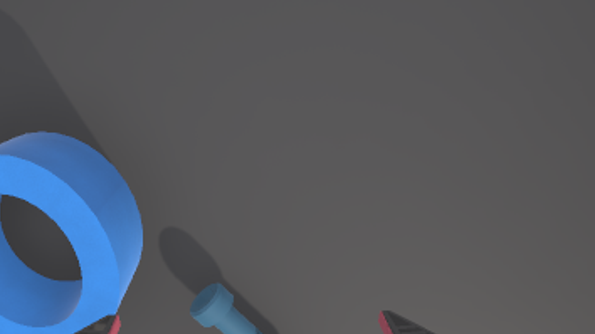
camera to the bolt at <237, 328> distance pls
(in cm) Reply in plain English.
The bolt at <237, 328> sits 21.9 cm from the camera.
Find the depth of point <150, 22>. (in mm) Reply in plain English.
The z-distance from the camera to point <150, 22> is 188 mm.
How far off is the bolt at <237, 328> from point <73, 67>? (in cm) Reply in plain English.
The direct distance between point <73, 67> and the bolt at <237, 328> works out to 16.8 cm.
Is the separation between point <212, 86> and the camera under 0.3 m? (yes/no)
yes
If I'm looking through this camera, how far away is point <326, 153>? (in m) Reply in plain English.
The estimated depth of point <326, 153> from the camera is 0.216 m.
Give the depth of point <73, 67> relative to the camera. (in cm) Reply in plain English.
Point <73, 67> appears at a camera distance of 18.8 cm.
